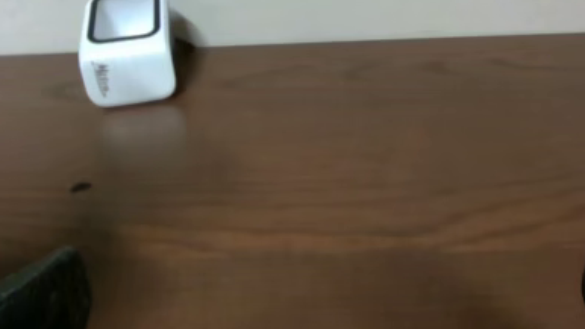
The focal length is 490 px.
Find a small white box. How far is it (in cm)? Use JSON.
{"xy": [125, 43], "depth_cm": 47.1}
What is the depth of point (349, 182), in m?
0.378
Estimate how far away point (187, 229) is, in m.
0.344
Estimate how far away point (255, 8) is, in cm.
58.7
